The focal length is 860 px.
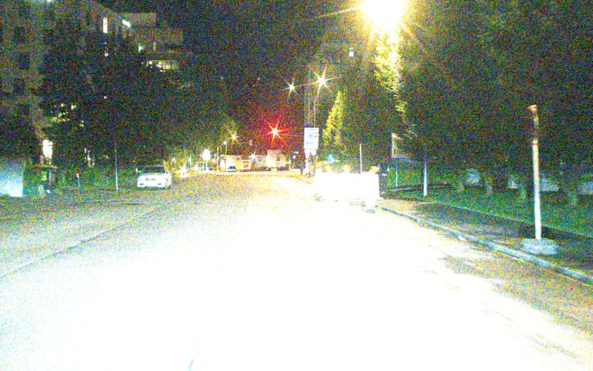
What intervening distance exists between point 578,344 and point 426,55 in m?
21.5

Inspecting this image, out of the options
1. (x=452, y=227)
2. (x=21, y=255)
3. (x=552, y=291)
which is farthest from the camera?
(x=452, y=227)

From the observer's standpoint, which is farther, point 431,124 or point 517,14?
point 431,124

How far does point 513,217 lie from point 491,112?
2853 mm

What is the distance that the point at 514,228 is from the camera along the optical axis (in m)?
19.6

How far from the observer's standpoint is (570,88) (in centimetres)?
1723

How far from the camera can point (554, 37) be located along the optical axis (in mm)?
19030

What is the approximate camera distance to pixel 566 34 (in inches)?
663

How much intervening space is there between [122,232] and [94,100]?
37.5 meters

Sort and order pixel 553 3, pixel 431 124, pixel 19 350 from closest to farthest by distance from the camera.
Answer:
1. pixel 19 350
2. pixel 553 3
3. pixel 431 124

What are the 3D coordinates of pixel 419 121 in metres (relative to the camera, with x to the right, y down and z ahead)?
(4.69, -2.33, 33.06)

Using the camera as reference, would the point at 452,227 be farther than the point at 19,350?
Yes

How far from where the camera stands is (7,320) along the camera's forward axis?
801cm

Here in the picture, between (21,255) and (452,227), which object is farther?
(452,227)

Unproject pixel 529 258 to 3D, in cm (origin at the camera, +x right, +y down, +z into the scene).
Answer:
(397, 118, 1484)

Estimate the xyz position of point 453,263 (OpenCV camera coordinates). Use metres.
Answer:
(2.49, 1.17, 13.75)

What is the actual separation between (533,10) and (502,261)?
7.38m

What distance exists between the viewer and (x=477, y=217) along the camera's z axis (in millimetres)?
23602

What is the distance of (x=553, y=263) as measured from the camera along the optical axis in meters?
13.8

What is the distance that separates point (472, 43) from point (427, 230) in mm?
5972

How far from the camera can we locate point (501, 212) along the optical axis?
2546 centimetres

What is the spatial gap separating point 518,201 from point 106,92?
34575 millimetres

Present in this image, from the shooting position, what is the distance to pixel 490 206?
1079 inches
